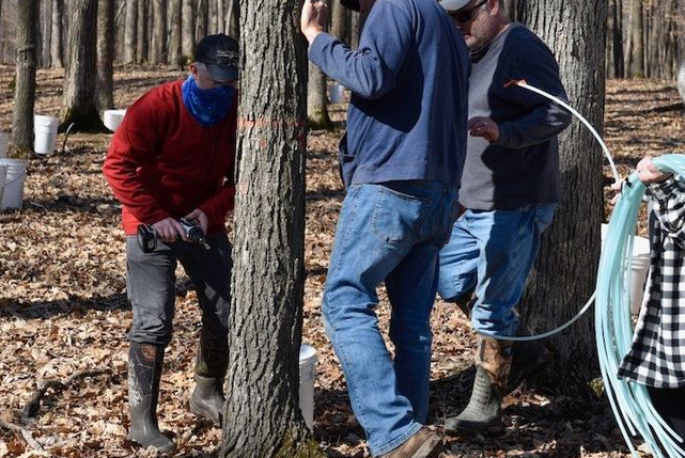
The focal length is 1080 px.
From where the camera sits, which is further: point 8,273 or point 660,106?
point 660,106

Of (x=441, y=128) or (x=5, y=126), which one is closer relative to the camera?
(x=441, y=128)

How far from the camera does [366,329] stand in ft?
12.9

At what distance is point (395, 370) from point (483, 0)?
1.62 m

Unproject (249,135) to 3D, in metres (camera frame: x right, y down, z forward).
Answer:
(-0.34, -0.35, 3.96)

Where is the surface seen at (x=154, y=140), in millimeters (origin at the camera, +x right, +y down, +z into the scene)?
(-784, -370, 4469)

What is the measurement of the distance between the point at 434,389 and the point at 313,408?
0.77 meters

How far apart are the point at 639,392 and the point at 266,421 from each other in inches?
55.9

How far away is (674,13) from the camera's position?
35.1 meters

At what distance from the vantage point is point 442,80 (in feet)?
12.6

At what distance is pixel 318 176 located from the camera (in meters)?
11.7

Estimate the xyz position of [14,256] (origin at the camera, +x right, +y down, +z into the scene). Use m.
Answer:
(-2.46, 0.21, 8.05)

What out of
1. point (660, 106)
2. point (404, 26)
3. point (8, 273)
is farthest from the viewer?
point (660, 106)

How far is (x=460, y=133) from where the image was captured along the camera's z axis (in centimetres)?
398

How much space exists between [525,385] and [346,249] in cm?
193

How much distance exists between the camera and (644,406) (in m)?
4.16

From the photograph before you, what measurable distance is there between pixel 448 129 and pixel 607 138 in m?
11.9

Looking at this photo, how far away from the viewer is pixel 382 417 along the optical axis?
395 cm

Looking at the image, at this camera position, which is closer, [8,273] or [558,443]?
[558,443]

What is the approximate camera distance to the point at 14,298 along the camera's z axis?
7092mm

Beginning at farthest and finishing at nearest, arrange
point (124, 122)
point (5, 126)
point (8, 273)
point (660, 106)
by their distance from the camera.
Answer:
point (660, 106) > point (5, 126) > point (8, 273) > point (124, 122)

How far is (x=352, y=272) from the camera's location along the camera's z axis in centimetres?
390

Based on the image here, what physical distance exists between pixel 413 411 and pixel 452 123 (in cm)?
106
